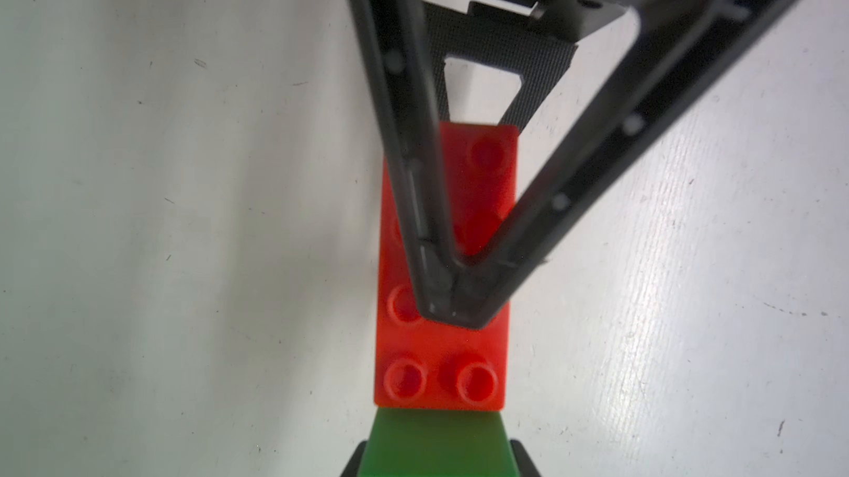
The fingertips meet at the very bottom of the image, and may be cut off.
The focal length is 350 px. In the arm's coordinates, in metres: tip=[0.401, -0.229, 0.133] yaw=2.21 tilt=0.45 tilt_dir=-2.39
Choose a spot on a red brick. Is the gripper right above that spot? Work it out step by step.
Red brick: pixel (443, 362)
Going straight down, the gripper lands at: (443, 457)
Error right in the picture ~ 0.000 m
Error up in the picture ~ 0.027 m
Picture right, in the arm's axes = (cos(yaw), sin(yaw)) = (cos(2.21), sin(2.21)) = (-0.597, 0.803)
Picture up, in the arm's axes = (-sin(yaw), cos(yaw)) = (-0.803, -0.597)
Move = error right * picture right + error up * picture up = 0.000 * (-0.597, 0.803) + 0.027 * (-0.803, -0.597) = (-0.022, -0.016) m
Goal = tip + move = (0.401, -0.229) + (-0.022, -0.016) = (0.379, -0.245) m
Distance to move = sqrt((-0.022)**2 + (-0.016)**2) = 0.027 m
Lined up (within 0.02 m)? 0.027 >= 0.02, so no
